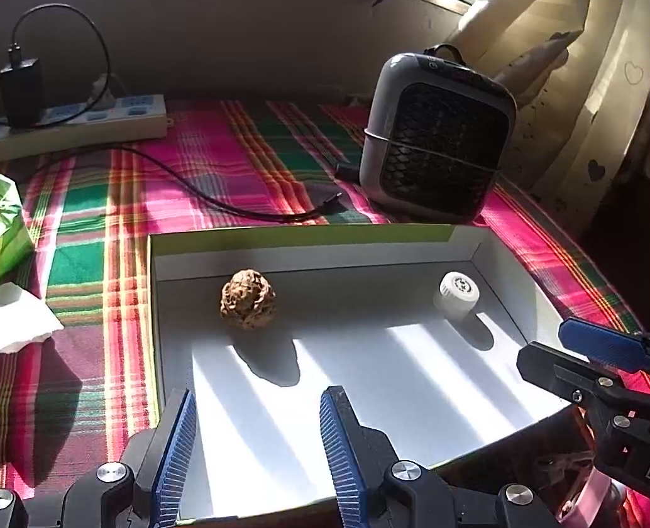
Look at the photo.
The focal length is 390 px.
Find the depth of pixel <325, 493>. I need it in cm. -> ~14.4 cm
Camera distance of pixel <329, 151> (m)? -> ~0.398 m
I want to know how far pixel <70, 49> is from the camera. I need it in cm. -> ~37.1 cm
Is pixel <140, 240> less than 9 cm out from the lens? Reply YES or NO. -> NO
